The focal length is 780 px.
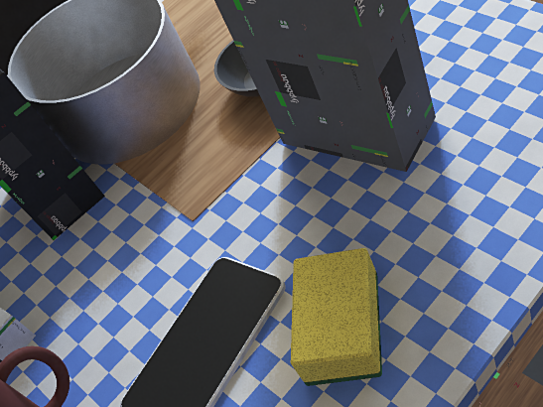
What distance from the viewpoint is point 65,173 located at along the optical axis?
748 mm

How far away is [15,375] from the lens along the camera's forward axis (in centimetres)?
69.2

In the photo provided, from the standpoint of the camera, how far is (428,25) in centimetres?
79.0

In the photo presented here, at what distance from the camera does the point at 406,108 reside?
0.651 m

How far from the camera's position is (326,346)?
1.843ft

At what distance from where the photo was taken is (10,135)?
0.694 m

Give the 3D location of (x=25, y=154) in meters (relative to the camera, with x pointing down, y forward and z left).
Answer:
(-0.044, 0.712, 0.218)

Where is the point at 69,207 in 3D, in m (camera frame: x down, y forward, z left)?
(0.004, 0.770, 0.194)

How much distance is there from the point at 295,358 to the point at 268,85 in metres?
0.247

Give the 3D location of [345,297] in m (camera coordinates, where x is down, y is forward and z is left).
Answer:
(0.071, 0.581, -0.056)

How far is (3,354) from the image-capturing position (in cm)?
69.0

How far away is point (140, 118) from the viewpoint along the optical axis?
77.8 cm

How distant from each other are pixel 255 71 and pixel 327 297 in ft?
0.697

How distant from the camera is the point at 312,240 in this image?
26.50 inches
